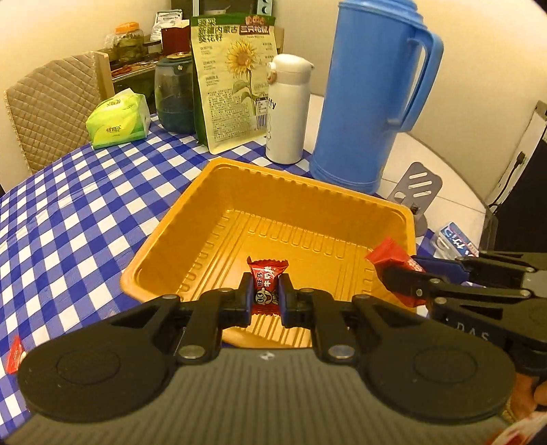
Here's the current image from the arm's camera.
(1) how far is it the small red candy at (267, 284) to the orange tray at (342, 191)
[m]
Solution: Around 0.203 m.
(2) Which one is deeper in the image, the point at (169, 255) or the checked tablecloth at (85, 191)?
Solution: The checked tablecloth at (85, 191) is more distant.
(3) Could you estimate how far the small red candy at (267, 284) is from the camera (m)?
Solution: Roughly 0.140 m from the viewpoint.
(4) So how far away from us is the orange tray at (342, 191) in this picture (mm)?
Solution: Approximately 307 mm.
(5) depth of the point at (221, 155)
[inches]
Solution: It's 18.3 in away.
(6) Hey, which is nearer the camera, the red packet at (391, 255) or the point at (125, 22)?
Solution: The red packet at (391, 255) is the nearer one.
